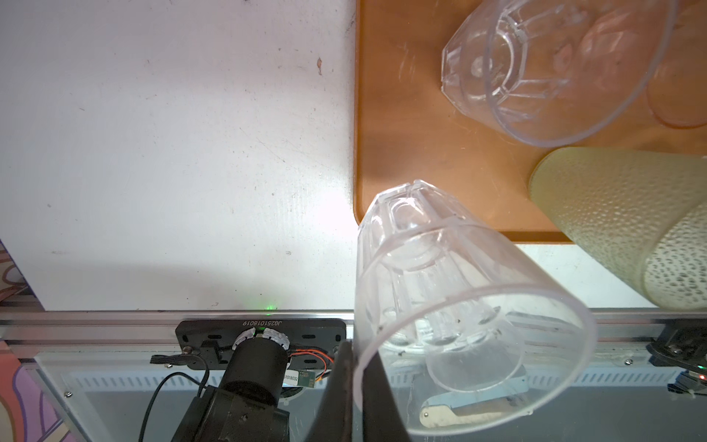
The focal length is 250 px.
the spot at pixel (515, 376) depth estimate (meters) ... 0.108
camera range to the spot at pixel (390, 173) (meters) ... 0.225
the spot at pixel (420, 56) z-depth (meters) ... 0.189
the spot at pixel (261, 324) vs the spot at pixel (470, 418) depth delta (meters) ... 0.181
